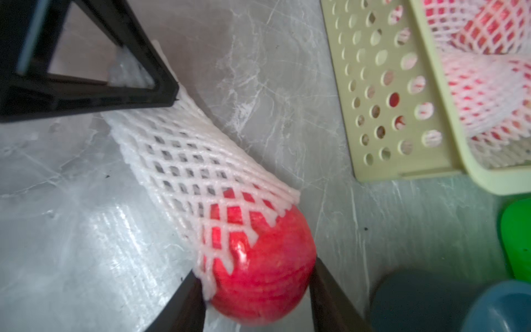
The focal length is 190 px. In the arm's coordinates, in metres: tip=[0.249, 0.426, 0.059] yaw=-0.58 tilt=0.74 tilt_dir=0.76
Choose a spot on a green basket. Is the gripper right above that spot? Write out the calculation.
Green basket: at (391, 153)
Where the gripper would land: (248, 251)
Offset right in the picture ≈ 0.089 m
Offset up in the picture ≈ 0.062 m
Picture right, in the arm's axes = (cos(yaw), sin(yaw)) = (cos(-0.58), sin(-0.58)) = (0.836, -0.548)
Picture up, in the arm's axes = (-sin(yaw), cos(yaw)) = (0.548, 0.836)
Move = offset right × picture right + offset up × picture up = 0.089 × (0.836, -0.548) + 0.062 × (0.548, 0.836) = (0.108, 0.003) m
Goal = tip + move = (0.249, 0.426) + (0.108, 0.003) = (0.357, 0.429) m
Length of the move = √(0.108² + 0.003²) = 0.108 m
Lined up (within 0.02 m)? 0.108 ≥ 0.02, so no
